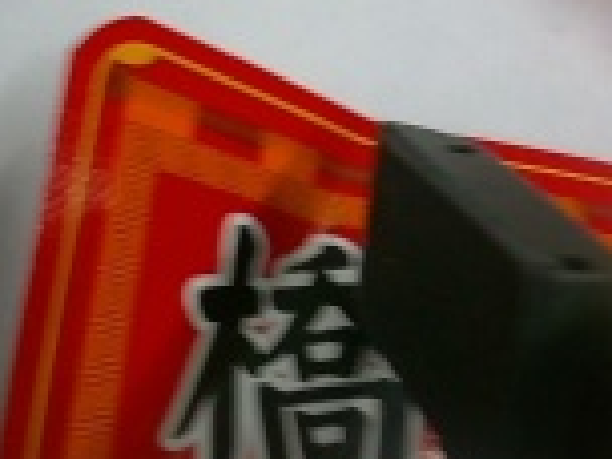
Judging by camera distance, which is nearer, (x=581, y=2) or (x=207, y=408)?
(x=207, y=408)

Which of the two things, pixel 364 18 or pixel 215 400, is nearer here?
pixel 215 400

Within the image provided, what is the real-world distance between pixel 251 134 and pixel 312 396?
0.031m

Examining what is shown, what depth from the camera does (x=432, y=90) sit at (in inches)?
5.36

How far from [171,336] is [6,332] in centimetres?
2.2

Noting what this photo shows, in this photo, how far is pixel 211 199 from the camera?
3.91 inches

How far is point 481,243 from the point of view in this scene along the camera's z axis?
82 mm

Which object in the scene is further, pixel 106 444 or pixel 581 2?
pixel 581 2

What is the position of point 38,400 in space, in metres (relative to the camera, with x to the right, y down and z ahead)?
(-0.030, 0.019, 0.095)

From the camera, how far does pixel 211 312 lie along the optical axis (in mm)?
96

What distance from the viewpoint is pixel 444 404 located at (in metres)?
0.088

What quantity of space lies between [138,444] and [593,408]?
0.042 meters

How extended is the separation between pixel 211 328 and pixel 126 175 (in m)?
0.019

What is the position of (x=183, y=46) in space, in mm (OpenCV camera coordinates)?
(-17, -26, 122)

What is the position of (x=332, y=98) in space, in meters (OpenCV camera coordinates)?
(0.003, -0.019, 0.129)

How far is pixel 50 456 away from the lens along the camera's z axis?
9.1 centimetres

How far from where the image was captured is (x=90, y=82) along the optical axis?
0.109 meters

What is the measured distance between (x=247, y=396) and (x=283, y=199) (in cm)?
2.4

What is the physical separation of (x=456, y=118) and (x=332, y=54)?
0.021 m

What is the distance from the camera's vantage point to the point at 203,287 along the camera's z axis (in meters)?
0.097

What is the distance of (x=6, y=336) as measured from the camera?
0.100m
